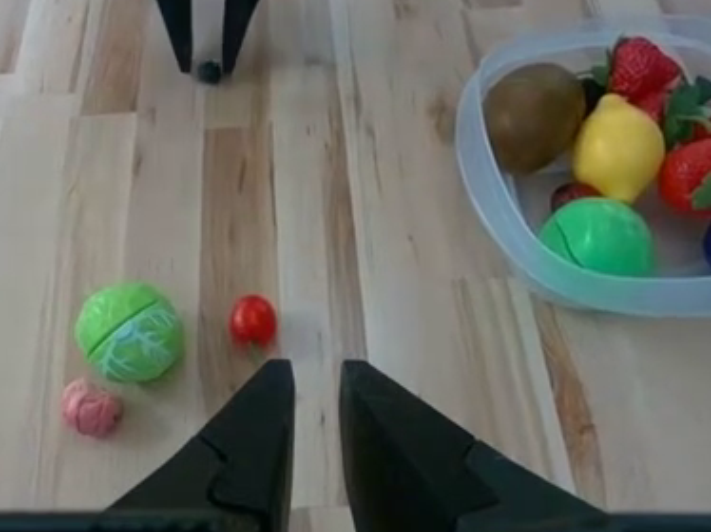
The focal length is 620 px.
Is the width of the brown kiwi at column 533, row 107 shorter than 2cm? No
the spot where the brown kiwi at column 533, row 107 is: what camera-relative move (left/right, up/down, forward/back) gets the yellow lemon at column 618, row 139 there? Measure in cm. Use signs: + is right and up and forward. [-3.9, 1.8, 0.9]
